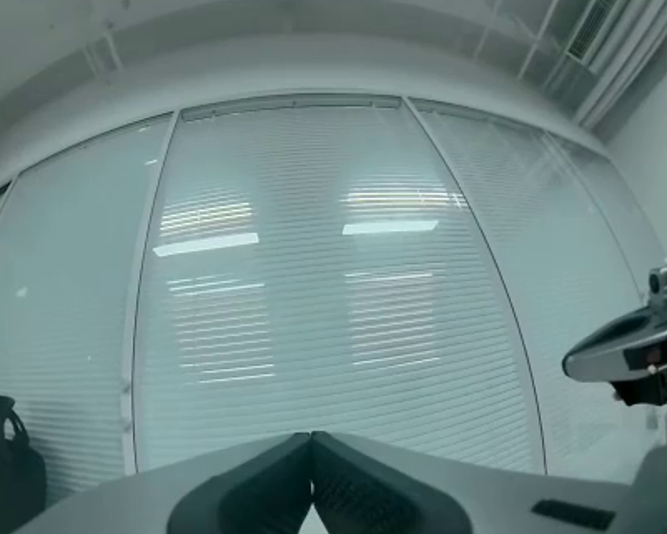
the spot at 439,368-to-spot at 391,202 depth gap	25.8 cm
the spot at 183,443-to-spot at 351,157 depth gap	52.2 cm
the spot at 147,391 depth	46.6 cm
the spot at 153,107 camera depth	103.8 cm
the spot at 481,425 depth (from camera)	52.8 cm
